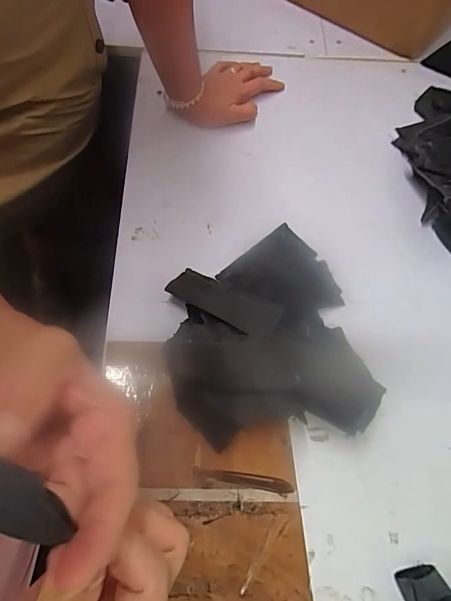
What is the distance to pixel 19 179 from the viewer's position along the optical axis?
500 mm

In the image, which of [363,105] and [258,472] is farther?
[363,105]

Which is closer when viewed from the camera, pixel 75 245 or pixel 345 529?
pixel 345 529

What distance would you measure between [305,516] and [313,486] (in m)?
0.03

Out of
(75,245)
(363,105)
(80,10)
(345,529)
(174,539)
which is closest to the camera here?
(174,539)

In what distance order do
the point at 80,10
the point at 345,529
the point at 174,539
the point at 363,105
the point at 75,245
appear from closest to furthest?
the point at 174,539 < the point at 345,529 < the point at 80,10 < the point at 363,105 < the point at 75,245

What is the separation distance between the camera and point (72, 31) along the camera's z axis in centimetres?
41.0

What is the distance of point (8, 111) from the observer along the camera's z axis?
42.4 cm

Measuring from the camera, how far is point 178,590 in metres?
0.31

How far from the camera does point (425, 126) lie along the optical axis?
566 millimetres

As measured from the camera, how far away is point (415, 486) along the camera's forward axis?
1.291ft

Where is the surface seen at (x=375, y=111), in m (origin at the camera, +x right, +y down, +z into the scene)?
(0.204, -0.281, 0.574)

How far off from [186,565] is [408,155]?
54.0 centimetres

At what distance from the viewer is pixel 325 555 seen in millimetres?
353

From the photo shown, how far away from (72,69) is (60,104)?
0.160 ft

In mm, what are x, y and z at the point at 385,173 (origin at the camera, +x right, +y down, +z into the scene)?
(198, -173, 531)

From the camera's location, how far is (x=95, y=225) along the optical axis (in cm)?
66.6

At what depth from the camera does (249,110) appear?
0.52m

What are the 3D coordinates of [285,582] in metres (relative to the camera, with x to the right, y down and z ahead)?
(0.040, 0.226, 0.328)

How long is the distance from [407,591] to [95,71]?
2.192 ft

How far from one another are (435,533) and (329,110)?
521mm

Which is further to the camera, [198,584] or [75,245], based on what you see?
[75,245]

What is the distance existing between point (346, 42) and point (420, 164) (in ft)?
0.97
